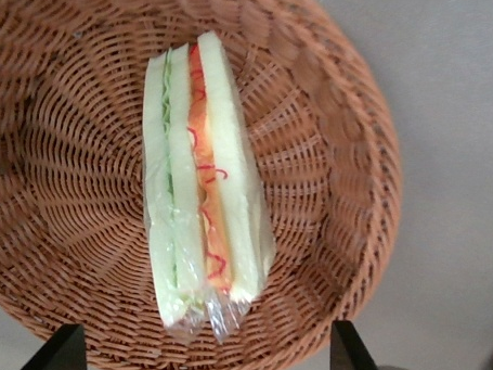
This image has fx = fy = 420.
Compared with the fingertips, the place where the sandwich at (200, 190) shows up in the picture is higher.
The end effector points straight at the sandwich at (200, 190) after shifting 1 inch to the left and 2 inches up.
